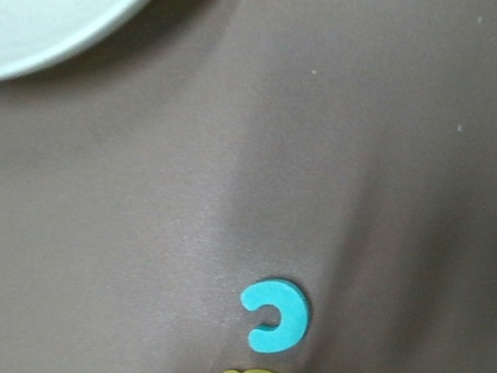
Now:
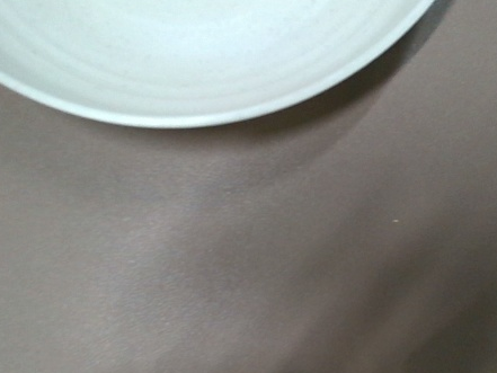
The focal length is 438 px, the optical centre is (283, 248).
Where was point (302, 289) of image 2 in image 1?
[252, 173]
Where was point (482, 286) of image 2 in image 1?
[427, 100]
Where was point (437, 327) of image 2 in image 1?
[397, 158]
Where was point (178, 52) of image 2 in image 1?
[53, 2]
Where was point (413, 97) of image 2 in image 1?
out of view
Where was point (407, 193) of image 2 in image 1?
[316, 41]
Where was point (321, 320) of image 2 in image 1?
[281, 196]
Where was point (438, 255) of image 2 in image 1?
[371, 87]
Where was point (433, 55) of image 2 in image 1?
out of view
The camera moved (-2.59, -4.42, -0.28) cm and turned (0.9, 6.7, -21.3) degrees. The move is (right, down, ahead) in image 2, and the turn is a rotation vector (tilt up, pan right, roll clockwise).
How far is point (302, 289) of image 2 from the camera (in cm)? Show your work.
Match in image 1: (252, 173)
Lens distortion: small
Corrected for the turn = (252, 173) rotated by (-0.9, -6.7, 21.3) degrees = (230, 163)
Disparity in y = 163 - 289 = -126 px
Pixels from centre = 163 - 248 = -85 px
Depth = (focal length * move down - pixels from centre * move ahead) / disparity = (438 * (-4.42) - (-85) * (-0.28)) / (-126) = (-1935.96 - 23.8) / (-126) = -1959.76 / (-126) = 15.6 cm
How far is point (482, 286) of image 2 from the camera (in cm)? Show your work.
Match in image 1: (427, 100)
Lens distortion: small
Corrected for the turn = (427, 100) rotated by (-0.9, -6.7, 21.3) degrees = (413, 163)
Disparity in y = 163 - 286 = -123 px
Pixels from centre = 163 - 248 = -85 px
Depth = (focal length * move down - pixels from centre * move ahead) / disparity = (438 * (-4.42) - (-85) * (-0.28)) / (-123) = (-1935.96 - 23.8) / (-123) = -1959.76 / (-123) = 15.9 cm
